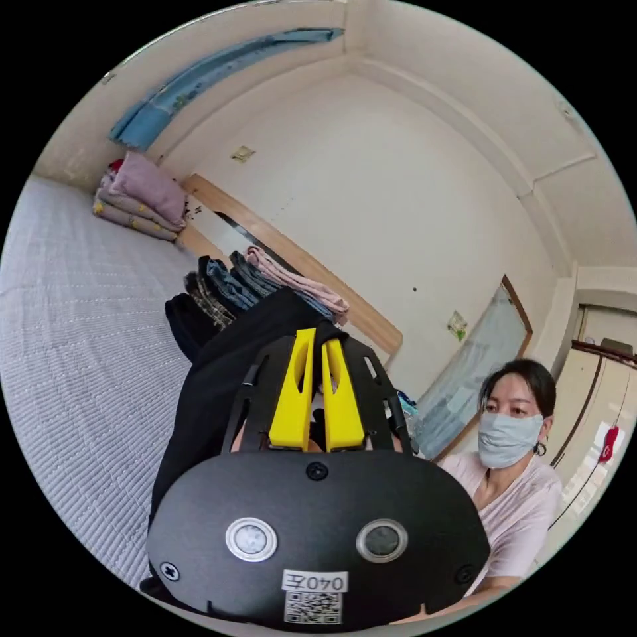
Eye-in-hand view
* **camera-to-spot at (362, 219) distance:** 1.27 m
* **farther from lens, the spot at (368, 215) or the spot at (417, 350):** The spot at (417, 350)
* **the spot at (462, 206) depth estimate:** 1.24 m
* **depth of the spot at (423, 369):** 1.51 m
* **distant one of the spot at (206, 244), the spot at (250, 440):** The spot at (206, 244)
